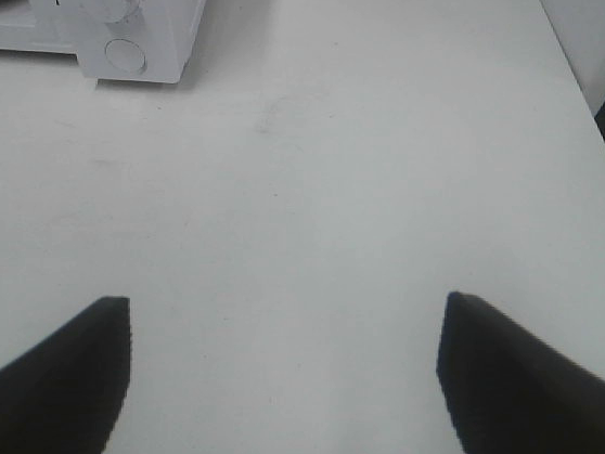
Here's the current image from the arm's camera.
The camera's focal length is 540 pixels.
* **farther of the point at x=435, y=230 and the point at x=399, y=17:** The point at x=399, y=17
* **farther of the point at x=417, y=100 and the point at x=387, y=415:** The point at x=417, y=100
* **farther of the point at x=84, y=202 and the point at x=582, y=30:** The point at x=582, y=30
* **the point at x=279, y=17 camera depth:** 60cm
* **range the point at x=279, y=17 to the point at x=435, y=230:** 32cm
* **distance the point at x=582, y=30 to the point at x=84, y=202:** 52cm
